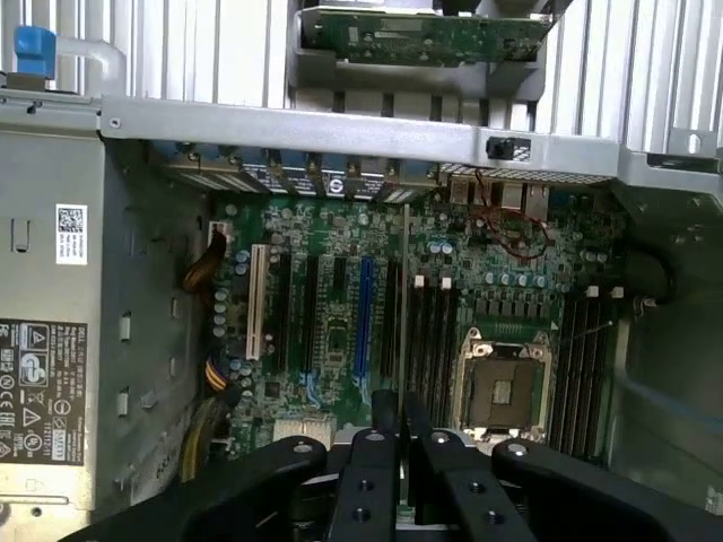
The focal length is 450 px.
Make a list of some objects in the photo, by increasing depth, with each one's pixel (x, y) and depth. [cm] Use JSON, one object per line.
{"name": "blue plastic clip", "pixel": [35, 47], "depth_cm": 18.7}
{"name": "open metal computer case", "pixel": [110, 175], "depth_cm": 19.3}
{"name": "green expansion card", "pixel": [320, 306], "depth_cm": 34.6}

